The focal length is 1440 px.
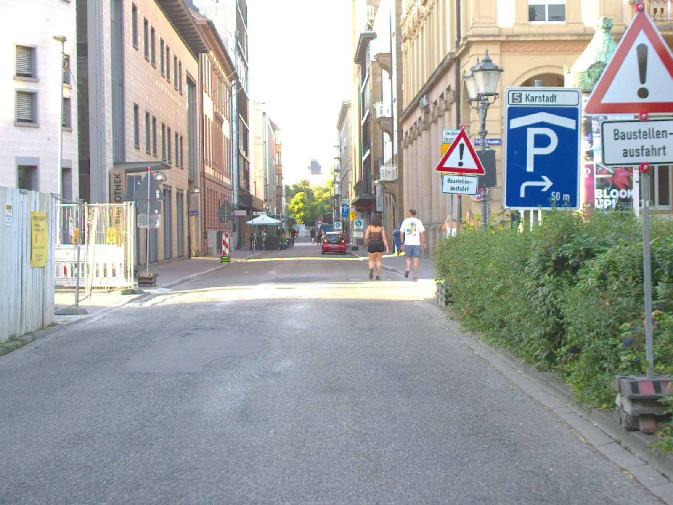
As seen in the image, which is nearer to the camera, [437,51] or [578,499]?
[578,499]

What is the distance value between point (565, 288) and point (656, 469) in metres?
4.15

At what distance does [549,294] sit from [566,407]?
1951mm

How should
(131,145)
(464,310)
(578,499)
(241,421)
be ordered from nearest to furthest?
(578,499) → (241,421) → (464,310) → (131,145)

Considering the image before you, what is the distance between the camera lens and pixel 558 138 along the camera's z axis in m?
19.0

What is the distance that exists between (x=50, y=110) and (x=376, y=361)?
79.8 feet

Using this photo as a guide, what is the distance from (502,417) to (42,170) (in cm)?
2891

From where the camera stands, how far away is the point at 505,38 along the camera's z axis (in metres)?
44.5

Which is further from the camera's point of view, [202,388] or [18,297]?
[18,297]

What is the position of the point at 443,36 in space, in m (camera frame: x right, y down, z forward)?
(4.47, -8.92, 60.01)

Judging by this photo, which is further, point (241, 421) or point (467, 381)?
point (467, 381)

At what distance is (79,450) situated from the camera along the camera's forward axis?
10097 millimetres

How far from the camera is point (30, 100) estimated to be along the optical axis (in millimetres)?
38493

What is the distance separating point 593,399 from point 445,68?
49.1 metres

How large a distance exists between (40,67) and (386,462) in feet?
102

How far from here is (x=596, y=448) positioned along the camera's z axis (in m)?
10.2

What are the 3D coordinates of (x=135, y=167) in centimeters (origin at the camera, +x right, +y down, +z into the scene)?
(-651, -272, 4655)

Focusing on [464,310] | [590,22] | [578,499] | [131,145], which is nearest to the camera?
[578,499]

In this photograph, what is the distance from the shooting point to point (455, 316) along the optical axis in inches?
916

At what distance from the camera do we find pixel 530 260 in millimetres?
14675

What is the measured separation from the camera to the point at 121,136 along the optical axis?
45.1 meters

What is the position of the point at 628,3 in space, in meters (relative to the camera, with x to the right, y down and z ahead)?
(9.08, -7.69, 44.84)

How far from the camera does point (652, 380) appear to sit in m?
10.4
